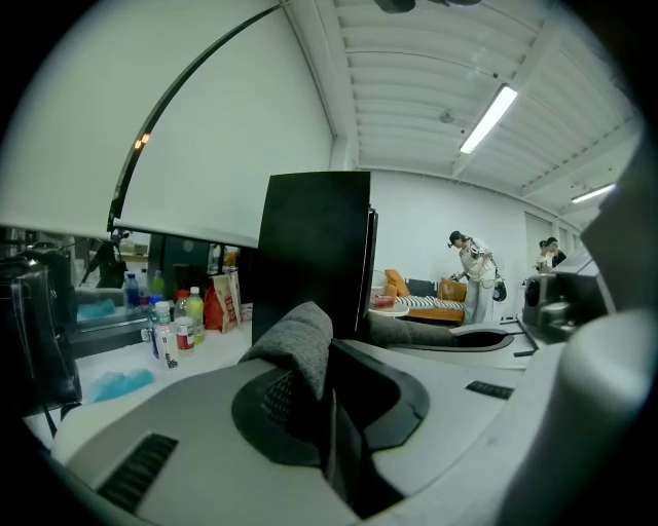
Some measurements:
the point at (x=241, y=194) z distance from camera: 0.6 m.
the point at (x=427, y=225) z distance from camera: 2.5 m.
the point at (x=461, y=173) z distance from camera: 2.2 m.
